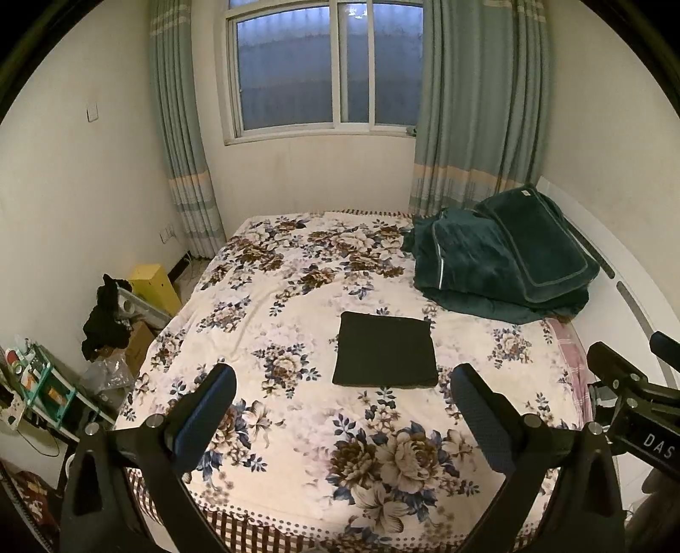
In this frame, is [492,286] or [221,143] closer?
[492,286]

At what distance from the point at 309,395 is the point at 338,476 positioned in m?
0.258

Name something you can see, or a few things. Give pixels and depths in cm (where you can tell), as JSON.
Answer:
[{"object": "cluttered rack", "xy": [38, 383]}, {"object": "small black garment", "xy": [386, 350], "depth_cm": 82.2}, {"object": "floral bed cover", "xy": [298, 417], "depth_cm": 65.7}, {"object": "black cloth", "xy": [106, 317]}]

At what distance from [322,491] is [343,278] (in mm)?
800

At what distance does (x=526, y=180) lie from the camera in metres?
1.253

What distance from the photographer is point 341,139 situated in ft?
4.721

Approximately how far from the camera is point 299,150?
4.936ft

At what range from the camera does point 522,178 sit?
1.242 meters

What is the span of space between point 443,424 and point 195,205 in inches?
79.55

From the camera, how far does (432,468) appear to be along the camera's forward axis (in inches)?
20.74

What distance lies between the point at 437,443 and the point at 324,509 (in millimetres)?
344

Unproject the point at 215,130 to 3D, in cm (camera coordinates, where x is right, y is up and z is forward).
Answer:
(-89.2, 111.6, 144.3)

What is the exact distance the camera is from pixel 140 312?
1.217m

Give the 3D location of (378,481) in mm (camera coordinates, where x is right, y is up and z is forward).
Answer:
(93, -482, 515)

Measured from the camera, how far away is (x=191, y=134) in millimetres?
1373

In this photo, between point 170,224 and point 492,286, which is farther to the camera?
point 170,224

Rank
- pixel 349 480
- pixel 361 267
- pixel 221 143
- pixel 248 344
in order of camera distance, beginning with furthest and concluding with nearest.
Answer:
pixel 221 143, pixel 361 267, pixel 248 344, pixel 349 480

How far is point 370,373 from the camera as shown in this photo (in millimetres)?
763
